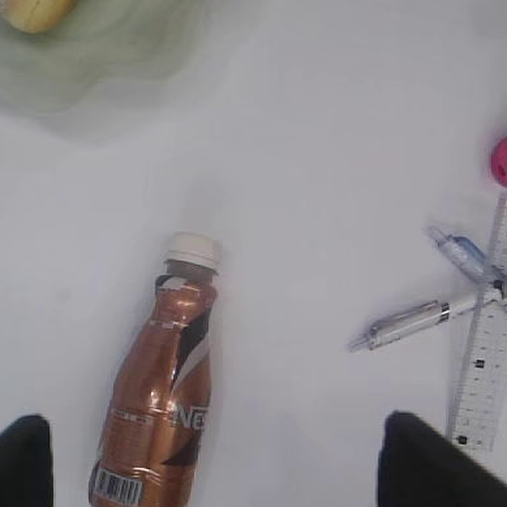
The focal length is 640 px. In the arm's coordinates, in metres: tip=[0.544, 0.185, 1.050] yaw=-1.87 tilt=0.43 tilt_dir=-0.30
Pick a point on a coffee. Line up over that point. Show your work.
Coffee: pixel (163, 405)
Where the gripper would land: (207, 375)
Offset right in the picture ≈ -0.023 m
Offset up in the picture ≈ -0.016 m
Picture right, in the arm's axes = (cos(yaw), sin(yaw)) = (cos(-1.87), sin(-1.87)) = (-0.295, -0.956)
Picture up, in the arm's axes = (-sin(yaw), cos(yaw)) = (0.956, -0.295)
Move = offset right × picture right + offset up × picture up = -0.023 × (-0.295, -0.956) + (-0.016) × (0.956, -0.295) = (-0.009, 0.027) m
New position = tip + move = (0.544, 0.185) + (-0.009, 0.027) = (0.535, 0.212) m
Distance to move = √((-0.009)² + 0.027²) = 0.028 m
Lined up already (within 0.02 m)? 0.028 ≥ 0.02, so no
